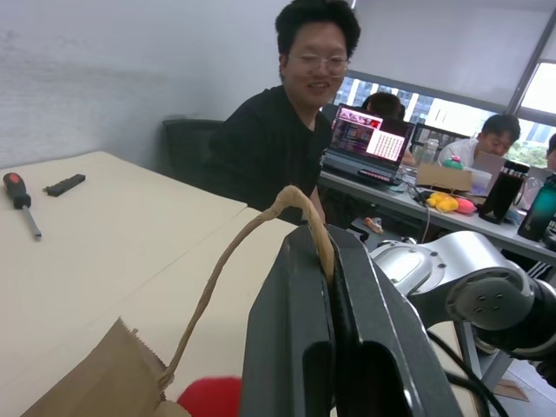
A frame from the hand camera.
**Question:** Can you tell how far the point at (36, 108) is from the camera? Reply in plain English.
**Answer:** The point at (36, 108) lies at roughly 65.0 cm from the camera.

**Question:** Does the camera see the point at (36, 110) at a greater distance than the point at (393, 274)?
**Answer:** Yes.

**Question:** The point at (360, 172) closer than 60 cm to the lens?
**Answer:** No.

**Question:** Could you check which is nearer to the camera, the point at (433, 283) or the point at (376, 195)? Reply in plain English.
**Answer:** Of the point at (433, 283) and the point at (376, 195), the lower depth value goes to the point at (433, 283).

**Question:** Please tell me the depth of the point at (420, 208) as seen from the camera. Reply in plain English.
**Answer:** In camera coordinates, the point at (420, 208) has a depth of 115.2 cm.

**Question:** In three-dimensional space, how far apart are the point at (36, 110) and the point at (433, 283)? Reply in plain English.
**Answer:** As the crow flies, the point at (36, 110) to the point at (433, 283) is 74.6 cm.

